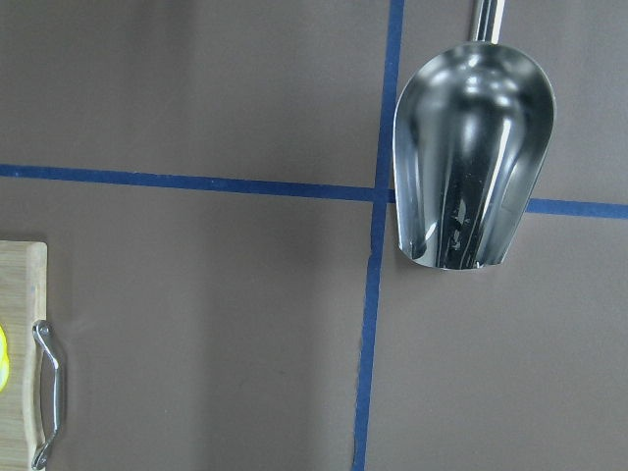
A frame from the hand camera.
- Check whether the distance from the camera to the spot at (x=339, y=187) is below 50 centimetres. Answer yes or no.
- yes
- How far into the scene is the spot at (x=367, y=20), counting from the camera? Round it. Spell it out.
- thirty-three centimetres
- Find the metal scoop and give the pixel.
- (x=472, y=167)
